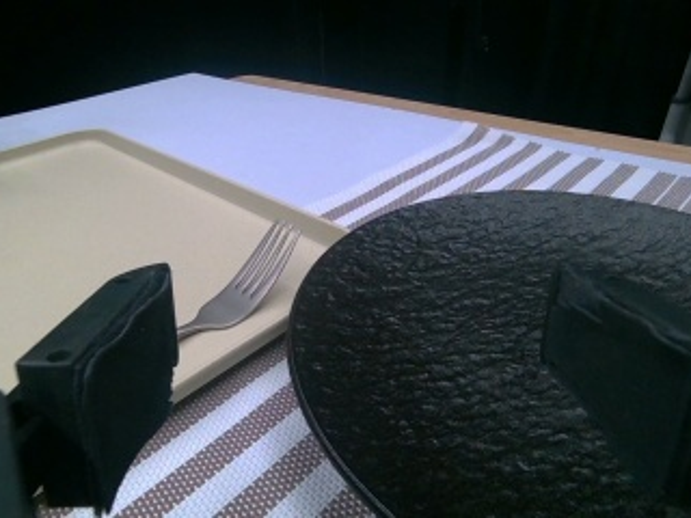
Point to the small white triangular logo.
no small white triangular logo in view

